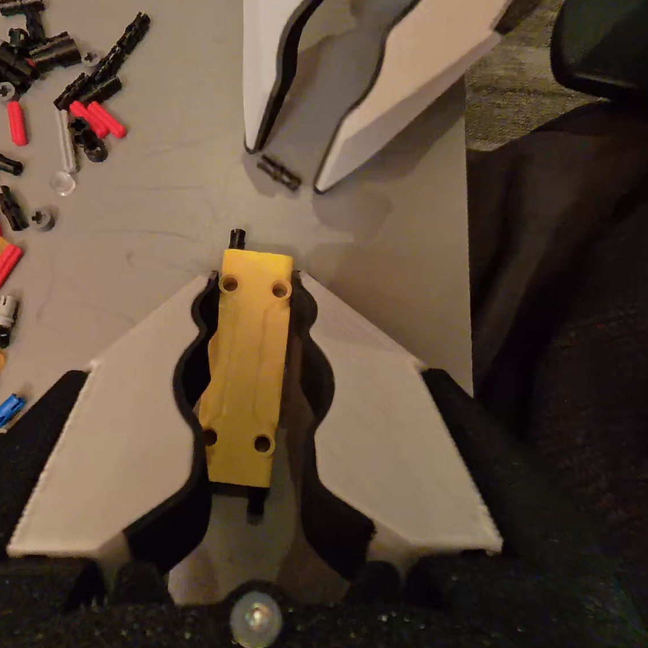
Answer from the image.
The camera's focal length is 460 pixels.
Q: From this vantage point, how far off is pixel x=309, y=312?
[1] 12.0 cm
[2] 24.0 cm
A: 1
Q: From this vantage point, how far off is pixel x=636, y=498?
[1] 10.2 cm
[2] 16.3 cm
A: 2
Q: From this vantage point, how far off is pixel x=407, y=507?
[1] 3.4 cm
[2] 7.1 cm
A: 2
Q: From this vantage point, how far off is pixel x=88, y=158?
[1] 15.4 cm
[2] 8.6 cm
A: 1
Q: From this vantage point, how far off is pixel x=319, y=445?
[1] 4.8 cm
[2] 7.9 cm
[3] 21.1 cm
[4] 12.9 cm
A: 2
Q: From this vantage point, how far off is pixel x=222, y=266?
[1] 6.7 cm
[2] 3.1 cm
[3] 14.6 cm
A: 3
